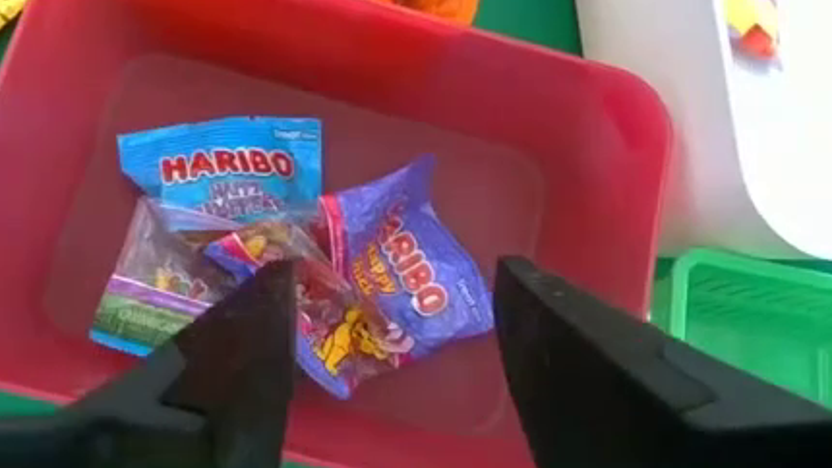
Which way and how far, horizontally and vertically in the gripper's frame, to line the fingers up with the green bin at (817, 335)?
6.6 in right / 2.9 in down.
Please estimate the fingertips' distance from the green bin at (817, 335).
8.2 in.
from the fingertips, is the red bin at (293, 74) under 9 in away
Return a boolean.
True
